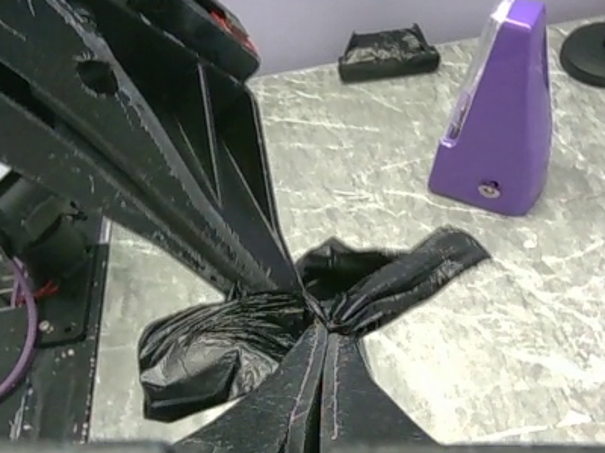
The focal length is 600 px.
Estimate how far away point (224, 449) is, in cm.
7.4
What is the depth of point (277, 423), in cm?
8.6
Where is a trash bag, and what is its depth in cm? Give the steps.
Location: (206, 357)
Endpoints: (142, 385), (465, 234)
Size in the image = √((465 - 142)² + (385 - 234)²) = 357 px
Real size ≈ 9.3 cm
Depth = focal length · real size / size in the image = 600 · 9.3 / 357 = 15.6 cm
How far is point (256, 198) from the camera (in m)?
0.184
